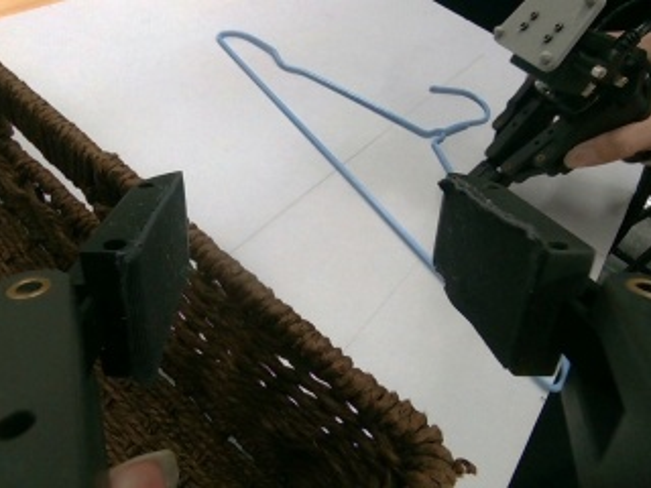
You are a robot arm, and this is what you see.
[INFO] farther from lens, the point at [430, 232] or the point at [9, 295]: the point at [430, 232]
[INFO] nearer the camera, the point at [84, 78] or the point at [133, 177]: the point at [133, 177]
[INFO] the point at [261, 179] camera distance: 32 centimetres
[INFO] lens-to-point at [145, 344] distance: 8 centimetres
